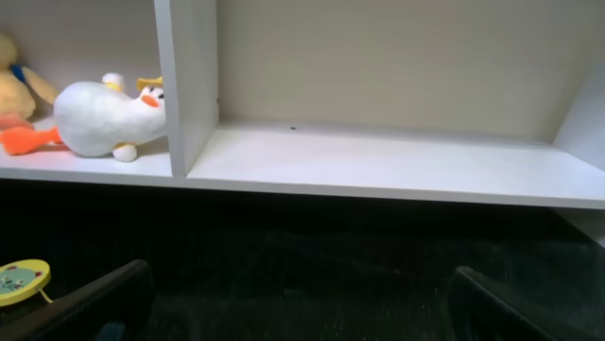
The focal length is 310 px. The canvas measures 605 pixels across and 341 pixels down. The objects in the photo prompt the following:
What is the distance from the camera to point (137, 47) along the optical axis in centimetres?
43.7

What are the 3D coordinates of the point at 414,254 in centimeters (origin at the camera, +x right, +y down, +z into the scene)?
(14.5, 10.3, 39.3)

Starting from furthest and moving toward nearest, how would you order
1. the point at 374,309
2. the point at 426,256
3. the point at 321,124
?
the point at 321,124, the point at 426,256, the point at 374,309

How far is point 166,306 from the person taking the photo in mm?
299

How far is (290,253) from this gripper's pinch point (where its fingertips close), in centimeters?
28.7

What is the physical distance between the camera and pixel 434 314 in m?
0.31

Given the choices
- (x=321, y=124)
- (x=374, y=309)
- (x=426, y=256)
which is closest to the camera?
(x=374, y=309)

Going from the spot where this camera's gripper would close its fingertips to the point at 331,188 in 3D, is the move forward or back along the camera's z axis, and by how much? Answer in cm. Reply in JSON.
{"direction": "forward", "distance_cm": 23.7}

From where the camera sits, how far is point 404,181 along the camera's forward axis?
354 millimetres

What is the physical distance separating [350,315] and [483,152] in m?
0.32

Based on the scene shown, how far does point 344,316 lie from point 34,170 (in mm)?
338

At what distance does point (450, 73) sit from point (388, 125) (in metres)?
0.12

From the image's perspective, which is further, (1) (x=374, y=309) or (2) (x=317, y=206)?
(2) (x=317, y=206)

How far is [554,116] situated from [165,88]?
1.979 feet

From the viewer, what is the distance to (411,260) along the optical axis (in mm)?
384

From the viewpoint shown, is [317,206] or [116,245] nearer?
[116,245]

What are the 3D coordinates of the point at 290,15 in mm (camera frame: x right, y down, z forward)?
(-15, -227, 444)

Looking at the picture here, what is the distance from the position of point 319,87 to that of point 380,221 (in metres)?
0.23

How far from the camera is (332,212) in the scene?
0.46 meters

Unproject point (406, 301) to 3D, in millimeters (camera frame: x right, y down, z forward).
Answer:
(111, 135, 326)

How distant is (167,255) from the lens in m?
0.36

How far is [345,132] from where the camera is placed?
0.48m

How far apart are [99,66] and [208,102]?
0.18 metres

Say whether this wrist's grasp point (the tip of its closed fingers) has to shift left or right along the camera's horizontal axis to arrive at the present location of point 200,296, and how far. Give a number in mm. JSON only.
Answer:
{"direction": "left", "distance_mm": 102}

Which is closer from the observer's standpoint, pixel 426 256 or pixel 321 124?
pixel 426 256

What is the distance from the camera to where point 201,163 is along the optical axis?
355mm

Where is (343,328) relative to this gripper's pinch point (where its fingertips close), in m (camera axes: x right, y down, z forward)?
(0.040, 0.116, 0.192)
